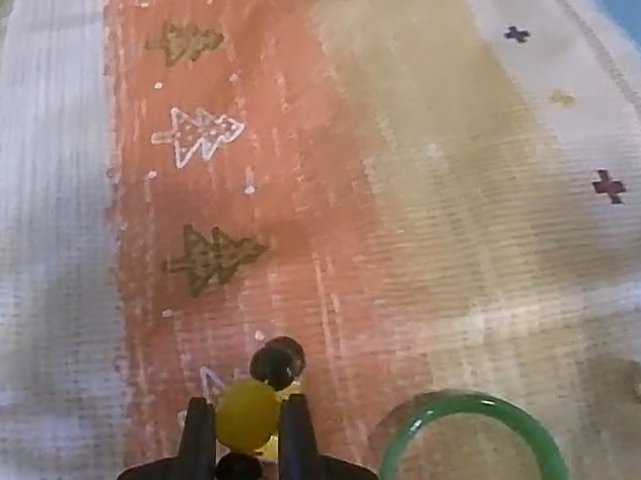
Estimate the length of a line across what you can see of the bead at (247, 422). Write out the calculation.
True span: about 1.5 cm
Opposite edges: (247, 378), (247, 454)
Span in the image = 454 - 378 = 76 px
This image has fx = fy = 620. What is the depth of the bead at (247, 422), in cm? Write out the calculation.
Distance from the camera = focal length * true span / span in the image = 620 * 1.5 / 76 = 12.2 cm
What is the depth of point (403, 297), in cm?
24.4
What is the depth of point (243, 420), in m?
0.115
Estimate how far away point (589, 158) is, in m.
0.274
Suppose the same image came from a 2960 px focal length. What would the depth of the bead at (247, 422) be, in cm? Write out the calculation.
Distance from the camera = focal length * true span / span in the image = 2960 * 1.5 / 76 = 58.4 cm
